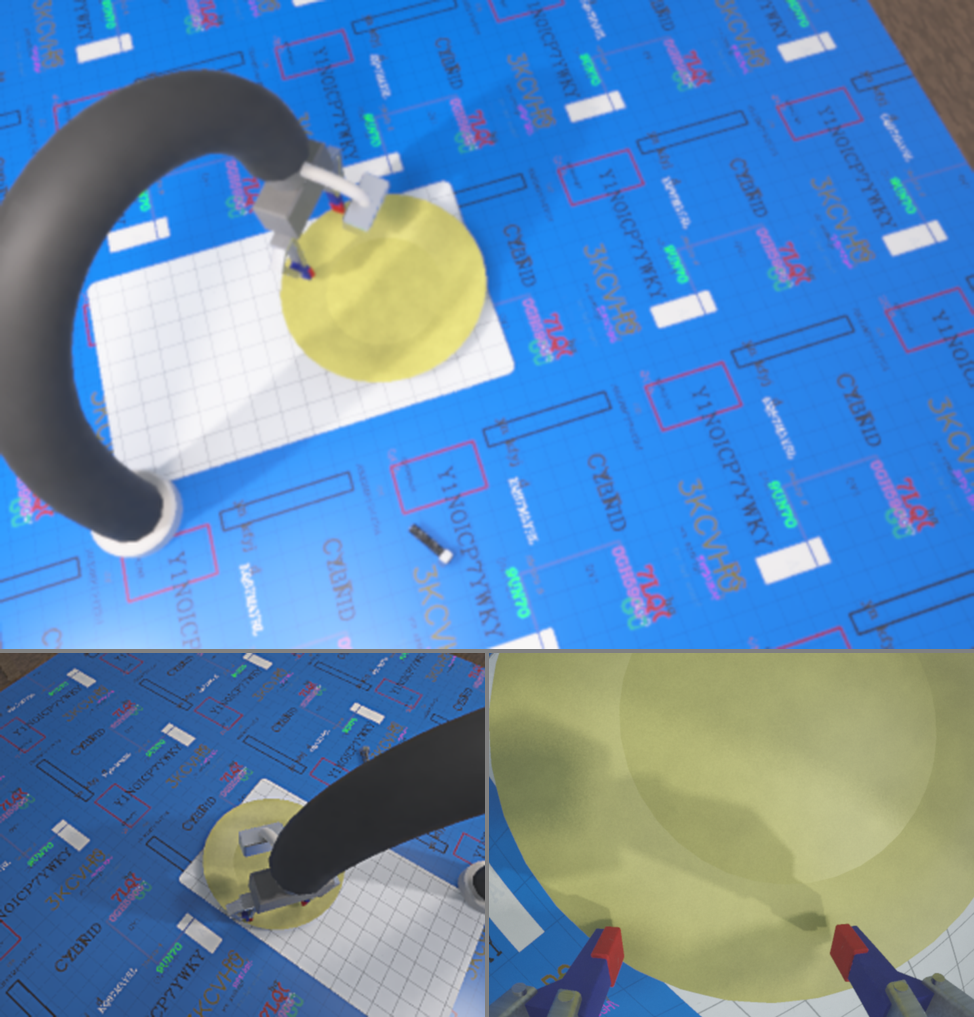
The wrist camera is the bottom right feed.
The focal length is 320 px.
How far away does the point at (775,703) sit from the point where this was shot, in cm? Leave out the unit.
11.4
Measure the plate located at (757,797) to the point at (566,729), straight line. [cm] Leave out the unit.
7.7
i need the depth for the point at (514,863)
[cm] Leave out the unit.
12.7
